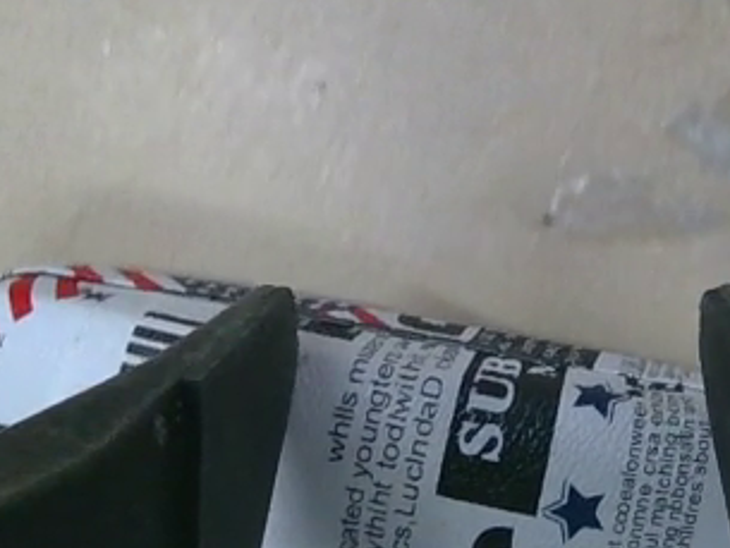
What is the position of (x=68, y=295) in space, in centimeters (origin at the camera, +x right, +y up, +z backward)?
(-5.1, -0.3, -17.3)

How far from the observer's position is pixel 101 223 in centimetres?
20.4

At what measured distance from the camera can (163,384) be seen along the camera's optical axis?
4.19 inches

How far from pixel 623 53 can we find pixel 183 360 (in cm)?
10.4

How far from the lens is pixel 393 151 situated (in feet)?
0.611

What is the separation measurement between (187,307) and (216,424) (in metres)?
0.058

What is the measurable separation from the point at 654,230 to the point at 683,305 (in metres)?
0.015

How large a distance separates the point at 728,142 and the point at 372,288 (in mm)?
75

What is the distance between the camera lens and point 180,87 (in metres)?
0.197

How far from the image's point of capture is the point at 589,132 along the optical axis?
6.92 inches

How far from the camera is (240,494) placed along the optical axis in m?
0.123

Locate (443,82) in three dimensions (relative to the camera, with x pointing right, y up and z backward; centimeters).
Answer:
(1.6, 3.8, -18.3)

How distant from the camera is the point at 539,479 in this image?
147mm

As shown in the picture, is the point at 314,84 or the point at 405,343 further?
the point at 314,84

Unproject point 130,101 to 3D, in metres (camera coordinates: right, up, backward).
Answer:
(-0.048, 0.036, -0.200)

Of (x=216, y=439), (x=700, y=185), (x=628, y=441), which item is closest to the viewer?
(x=216, y=439)

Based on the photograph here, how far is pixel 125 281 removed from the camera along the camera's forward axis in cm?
18.1

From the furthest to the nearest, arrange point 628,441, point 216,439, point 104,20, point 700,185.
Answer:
point 104,20 > point 700,185 > point 628,441 > point 216,439

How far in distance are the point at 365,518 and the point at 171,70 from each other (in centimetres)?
10.0

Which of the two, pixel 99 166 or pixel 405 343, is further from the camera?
pixel 99 166

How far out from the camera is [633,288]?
0.576 feet
